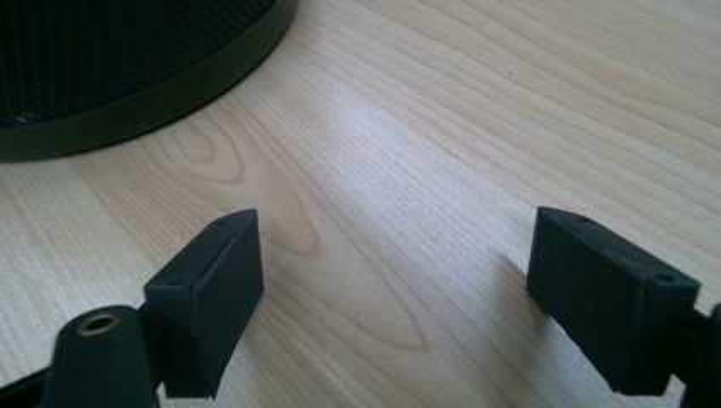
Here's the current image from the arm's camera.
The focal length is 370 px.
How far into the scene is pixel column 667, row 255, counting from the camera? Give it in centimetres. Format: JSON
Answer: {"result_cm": 10.9}
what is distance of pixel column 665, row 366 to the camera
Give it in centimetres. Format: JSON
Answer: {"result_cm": 6.2}
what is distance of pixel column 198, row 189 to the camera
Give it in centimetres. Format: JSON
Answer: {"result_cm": 12.0}
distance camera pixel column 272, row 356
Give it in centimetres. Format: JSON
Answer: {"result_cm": 9.6}
